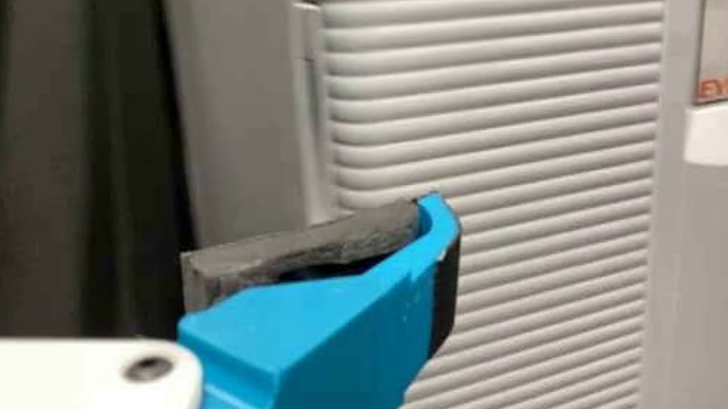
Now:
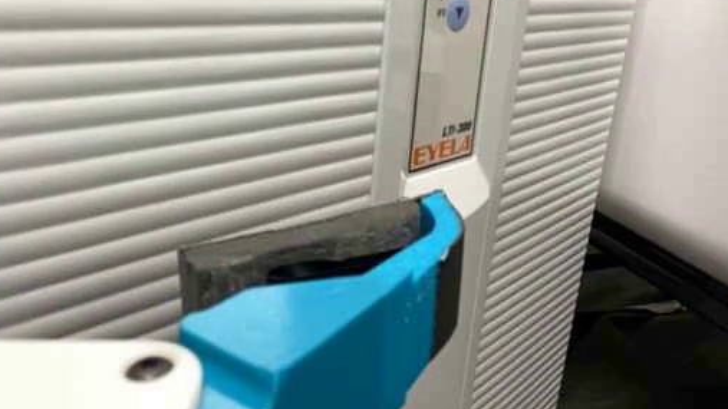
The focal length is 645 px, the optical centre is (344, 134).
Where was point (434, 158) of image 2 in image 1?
[722, 93]
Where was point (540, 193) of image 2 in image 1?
out of view
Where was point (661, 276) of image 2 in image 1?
out of view
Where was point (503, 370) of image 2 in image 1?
out of view
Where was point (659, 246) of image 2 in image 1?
out of view
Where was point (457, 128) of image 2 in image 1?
out of view
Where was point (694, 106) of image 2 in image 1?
out of view
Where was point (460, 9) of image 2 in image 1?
out of view
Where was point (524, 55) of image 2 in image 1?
out of view
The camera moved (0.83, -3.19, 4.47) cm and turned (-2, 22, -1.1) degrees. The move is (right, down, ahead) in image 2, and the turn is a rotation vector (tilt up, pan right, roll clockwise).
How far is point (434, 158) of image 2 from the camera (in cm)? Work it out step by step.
Same point in image 1: (722, 93)
Lens distortion: small
With the camera's turn undone = (722, 93) rotated by (2, -22, 1.1) degrees = (440, 81)
Shift in y = 81 − 158 = -77 px
Pixels from centre = 81 − 134 = -53 px
Depth = (focal length × move down − pixels from centre × move ahead) / shift = (645 × (-3.19) − (-53) × 4.47) / (-77) = (-2057.55 − (-236.91)) / (-77) = -1820.64 / (-77) = 23.6 cm
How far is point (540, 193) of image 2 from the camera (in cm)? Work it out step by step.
Same point in image 1: out of view, so can't triangulate
Estimated depth ≈ 30.3 cm
